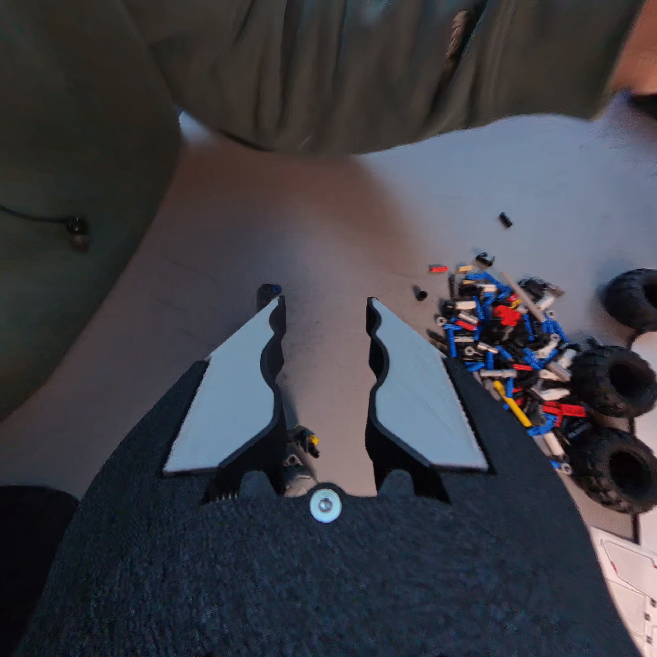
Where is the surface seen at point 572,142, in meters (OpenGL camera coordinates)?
(0.277, 0.212, -0.313)

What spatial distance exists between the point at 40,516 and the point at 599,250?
50.2cm

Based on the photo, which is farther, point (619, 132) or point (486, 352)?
point (619, 132)

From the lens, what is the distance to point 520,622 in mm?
39

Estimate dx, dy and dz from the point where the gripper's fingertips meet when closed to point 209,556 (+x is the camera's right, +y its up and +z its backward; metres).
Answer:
(-0.020, -0.052, 0.107)

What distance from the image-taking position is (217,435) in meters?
0.069

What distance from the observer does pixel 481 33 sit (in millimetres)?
129

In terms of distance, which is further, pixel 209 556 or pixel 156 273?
pixel 156 273

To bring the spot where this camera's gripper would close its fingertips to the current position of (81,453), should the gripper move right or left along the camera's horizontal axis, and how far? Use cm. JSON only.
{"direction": "left", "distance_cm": 18.1}

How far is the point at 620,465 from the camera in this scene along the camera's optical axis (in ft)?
0.678

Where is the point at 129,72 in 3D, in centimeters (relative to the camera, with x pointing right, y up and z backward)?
(-15.7, 20.1, -21.7)

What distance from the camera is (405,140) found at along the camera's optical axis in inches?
7.31

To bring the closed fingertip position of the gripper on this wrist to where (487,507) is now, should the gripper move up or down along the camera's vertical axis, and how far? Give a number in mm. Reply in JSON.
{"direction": "down", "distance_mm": 50}

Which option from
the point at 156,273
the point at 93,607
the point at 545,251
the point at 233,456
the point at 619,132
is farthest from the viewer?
the point at 619,132

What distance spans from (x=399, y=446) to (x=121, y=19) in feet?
1.029

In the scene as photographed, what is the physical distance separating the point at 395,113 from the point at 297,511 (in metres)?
0.212

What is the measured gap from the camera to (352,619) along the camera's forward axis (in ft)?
0.129

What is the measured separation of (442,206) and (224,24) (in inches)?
8.74

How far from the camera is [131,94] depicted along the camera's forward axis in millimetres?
230

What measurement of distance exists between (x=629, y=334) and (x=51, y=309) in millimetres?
478

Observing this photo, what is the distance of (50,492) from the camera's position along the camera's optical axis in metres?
0.190

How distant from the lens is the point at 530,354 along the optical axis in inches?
9.19

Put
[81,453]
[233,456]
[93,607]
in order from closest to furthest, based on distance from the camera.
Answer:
1. [93,607]
2. [233,456]
3. [81,453]

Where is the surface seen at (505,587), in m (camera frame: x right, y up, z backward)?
(0.027, -0.040, -0.042)

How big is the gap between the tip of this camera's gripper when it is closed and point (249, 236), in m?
0.149

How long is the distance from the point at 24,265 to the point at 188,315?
0.104m

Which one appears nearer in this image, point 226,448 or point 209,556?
point 209,556
